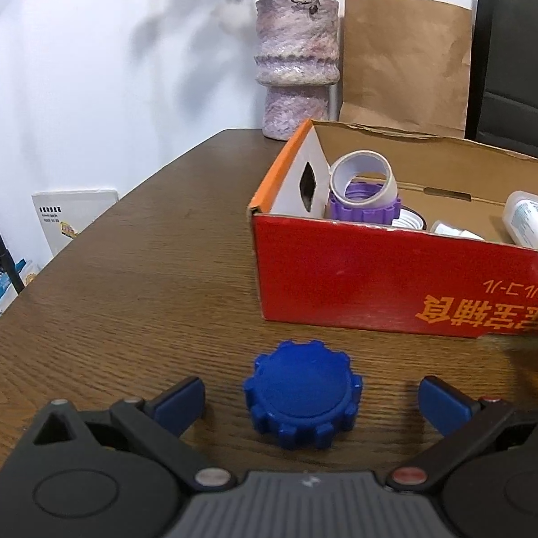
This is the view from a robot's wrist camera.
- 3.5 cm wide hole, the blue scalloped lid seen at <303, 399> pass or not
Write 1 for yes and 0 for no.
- 0
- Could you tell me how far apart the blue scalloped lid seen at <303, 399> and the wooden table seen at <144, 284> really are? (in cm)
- 15.5 cm.
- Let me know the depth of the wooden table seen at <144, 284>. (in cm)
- 22.5 cm.
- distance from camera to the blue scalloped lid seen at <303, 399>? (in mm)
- 141 mm.
